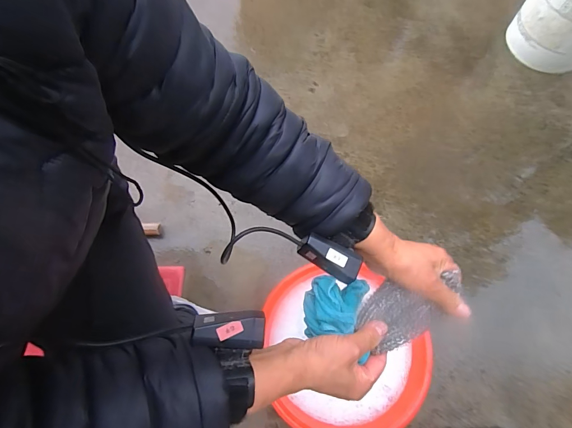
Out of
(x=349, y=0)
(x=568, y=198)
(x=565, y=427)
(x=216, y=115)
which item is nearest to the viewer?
(x=216, y=115)

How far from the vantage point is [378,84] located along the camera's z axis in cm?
111.9

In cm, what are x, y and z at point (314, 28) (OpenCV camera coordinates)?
(10.3, -66.5, 120.4)

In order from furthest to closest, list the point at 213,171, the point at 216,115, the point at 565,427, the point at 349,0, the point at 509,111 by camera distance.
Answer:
the point at 349,0 > the point at 509,111 > the point at 565,427 > the point at 213,171 > the point at 216,115

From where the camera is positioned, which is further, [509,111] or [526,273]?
[509,111]

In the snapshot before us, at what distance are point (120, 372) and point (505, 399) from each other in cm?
85.2

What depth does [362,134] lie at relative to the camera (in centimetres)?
104.8

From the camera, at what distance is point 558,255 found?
898 mm

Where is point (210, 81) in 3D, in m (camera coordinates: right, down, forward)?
(-0.061, -0.107, 0.272)

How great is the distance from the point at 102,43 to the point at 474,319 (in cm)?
91.3

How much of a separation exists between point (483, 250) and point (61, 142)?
97.6 cm

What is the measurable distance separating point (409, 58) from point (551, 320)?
2.891 feet

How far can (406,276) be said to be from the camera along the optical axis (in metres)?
0.388

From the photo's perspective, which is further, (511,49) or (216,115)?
(511,49)

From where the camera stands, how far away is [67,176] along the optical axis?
0.181 m

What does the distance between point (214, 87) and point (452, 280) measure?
336 millimetres

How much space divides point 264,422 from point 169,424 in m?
0.570

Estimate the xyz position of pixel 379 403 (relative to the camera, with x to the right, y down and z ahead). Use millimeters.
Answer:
(200, 404, 716)

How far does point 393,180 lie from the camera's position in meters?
0.984

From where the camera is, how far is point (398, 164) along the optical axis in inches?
39.48

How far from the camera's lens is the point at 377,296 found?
0.398 metres

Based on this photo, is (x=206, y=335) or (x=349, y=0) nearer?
(x=206, y=335)

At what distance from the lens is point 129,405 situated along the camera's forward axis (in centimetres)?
26.8
